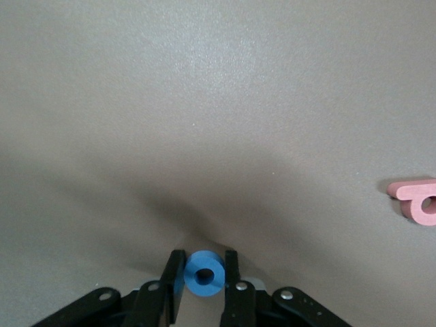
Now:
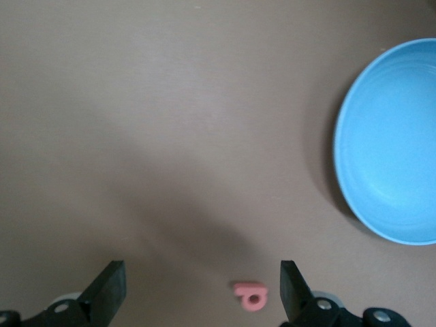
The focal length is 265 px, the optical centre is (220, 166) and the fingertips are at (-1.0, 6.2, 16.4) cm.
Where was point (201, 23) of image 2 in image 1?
out of view
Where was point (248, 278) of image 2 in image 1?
[413, 174]
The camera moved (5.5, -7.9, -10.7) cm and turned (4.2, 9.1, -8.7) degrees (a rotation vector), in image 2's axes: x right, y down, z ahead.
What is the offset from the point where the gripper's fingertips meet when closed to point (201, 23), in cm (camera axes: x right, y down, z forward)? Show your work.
Match in image 1: out of view, so can't triangulate
Depth by eye ≈ 23.4 cm
Right of the camera ≈ -1.7 cm
Down from the camera ≈ -12.8 cm
From the fingertips = (right, down, depth) - fingertips = (-1.7, -12.8, 23.4) - (-1.0, 6.2, 16.4) = (-0.7, -19.0, 7.0) cm
Between the fingers? no
